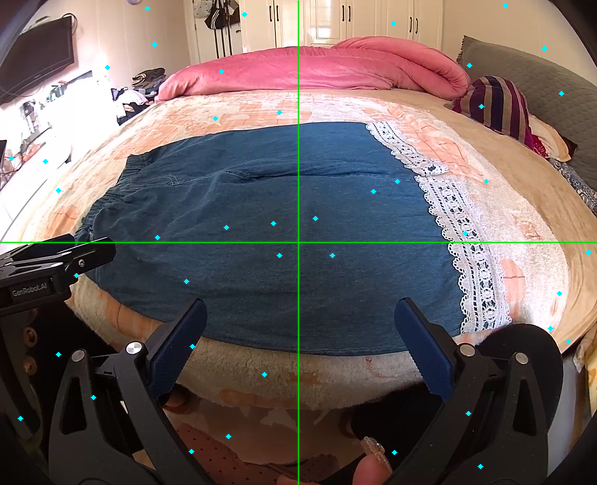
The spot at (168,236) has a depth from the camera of 0.211 m.
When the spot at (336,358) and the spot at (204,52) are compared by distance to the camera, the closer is the spot at (336,358).
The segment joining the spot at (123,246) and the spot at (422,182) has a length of 0.359 m.
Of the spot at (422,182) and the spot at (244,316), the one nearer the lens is the spot at (244,316).
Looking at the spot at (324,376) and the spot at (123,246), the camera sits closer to the spot at (324,376).
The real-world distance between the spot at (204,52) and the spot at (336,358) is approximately 3.859 m.
